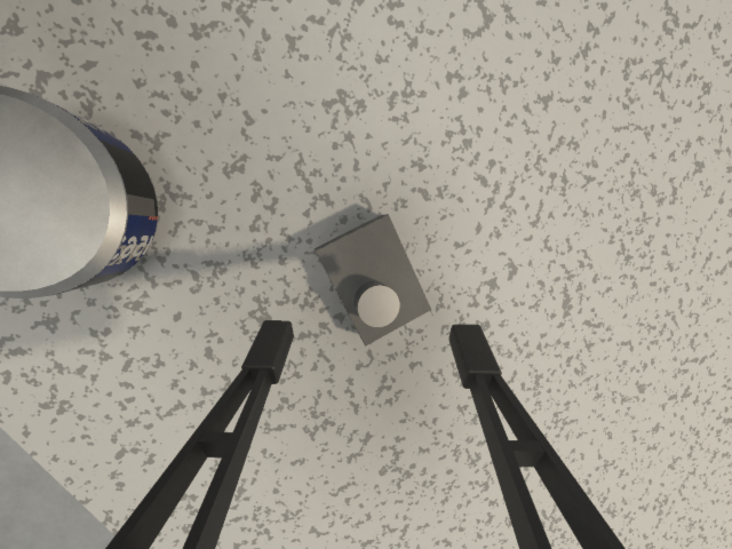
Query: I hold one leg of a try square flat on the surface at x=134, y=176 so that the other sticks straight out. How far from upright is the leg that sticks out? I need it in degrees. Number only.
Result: 90
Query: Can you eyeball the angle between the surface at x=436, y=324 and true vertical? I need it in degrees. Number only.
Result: 90
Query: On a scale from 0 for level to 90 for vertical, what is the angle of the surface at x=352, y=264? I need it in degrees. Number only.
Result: 0
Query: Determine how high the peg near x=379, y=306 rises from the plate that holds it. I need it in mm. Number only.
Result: 13
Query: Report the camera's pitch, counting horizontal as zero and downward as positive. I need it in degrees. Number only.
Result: 76
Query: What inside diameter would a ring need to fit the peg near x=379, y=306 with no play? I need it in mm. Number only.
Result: 23
